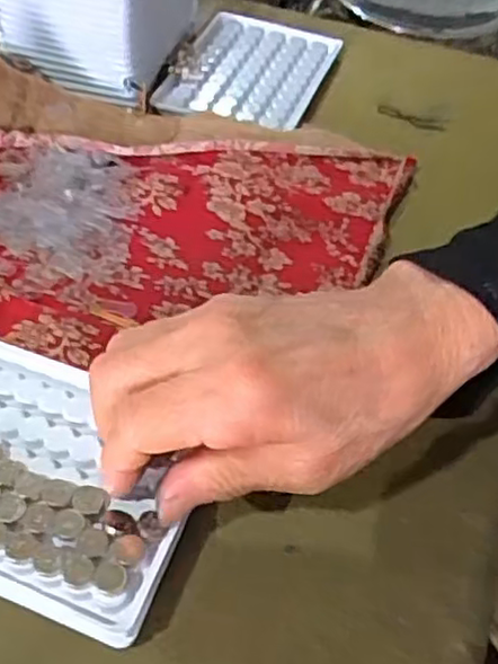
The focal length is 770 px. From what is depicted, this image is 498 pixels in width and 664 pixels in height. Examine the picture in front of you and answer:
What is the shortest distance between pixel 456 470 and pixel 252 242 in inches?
6.12

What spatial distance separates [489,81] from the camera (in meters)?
0.544

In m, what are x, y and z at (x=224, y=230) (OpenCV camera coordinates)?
(-0.014, -0.054, 0.409)

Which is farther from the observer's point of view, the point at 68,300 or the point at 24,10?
the point at 24,10

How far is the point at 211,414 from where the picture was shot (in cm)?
23.9

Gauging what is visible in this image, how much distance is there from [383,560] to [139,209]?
0.220 meters

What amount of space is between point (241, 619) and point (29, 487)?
9.3 centimetres

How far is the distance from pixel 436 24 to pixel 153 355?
3.302 ft

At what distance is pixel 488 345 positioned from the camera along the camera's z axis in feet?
0.879

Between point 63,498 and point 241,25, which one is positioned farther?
point 241,25

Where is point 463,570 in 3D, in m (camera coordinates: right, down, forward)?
(0.083, 0.094, 0.307)

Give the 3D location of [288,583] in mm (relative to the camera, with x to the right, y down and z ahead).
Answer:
(15, 97, 295)

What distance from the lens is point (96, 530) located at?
0.275 meters

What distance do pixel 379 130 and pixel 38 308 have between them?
0.262m

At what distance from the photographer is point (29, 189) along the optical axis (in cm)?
41.2

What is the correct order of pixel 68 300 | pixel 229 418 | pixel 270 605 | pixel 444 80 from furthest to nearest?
pixel 444 80 > pixel 68 300 > pixel 270 605 > pixel 229 418

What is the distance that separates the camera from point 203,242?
40.3 centimetres

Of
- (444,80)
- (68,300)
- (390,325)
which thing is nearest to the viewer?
(390,325)

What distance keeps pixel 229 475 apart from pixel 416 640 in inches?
3.81

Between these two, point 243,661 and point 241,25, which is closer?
point 243,661

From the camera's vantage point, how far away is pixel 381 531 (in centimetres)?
31.2

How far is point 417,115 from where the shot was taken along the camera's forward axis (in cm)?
51.3

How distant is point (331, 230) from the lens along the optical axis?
414mm
